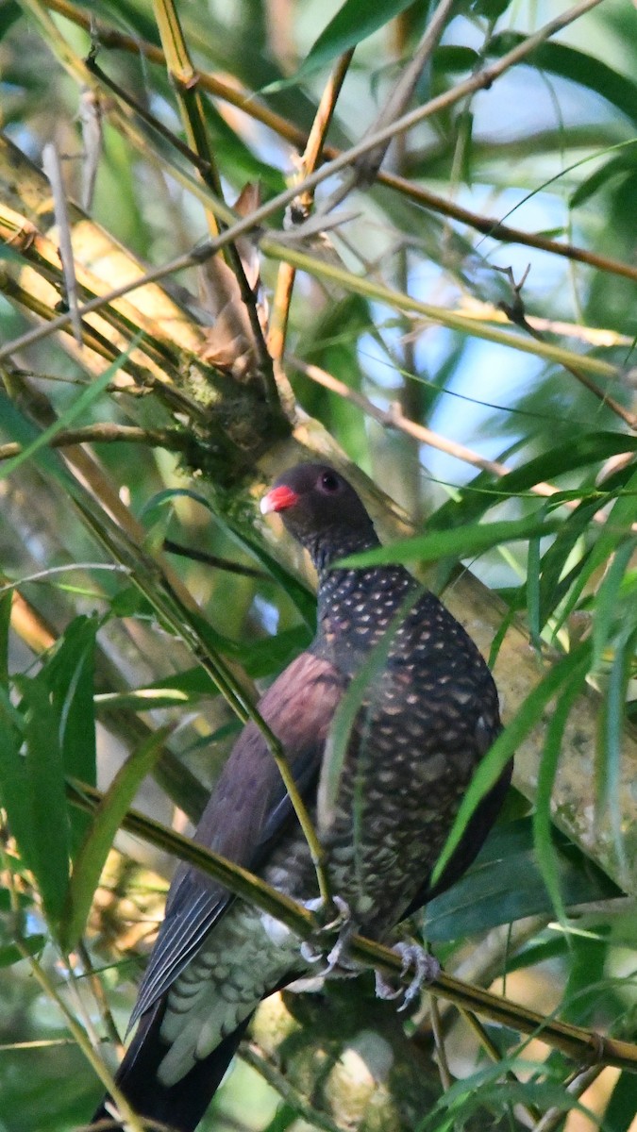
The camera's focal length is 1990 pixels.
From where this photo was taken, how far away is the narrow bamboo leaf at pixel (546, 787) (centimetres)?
82.1 centimetres

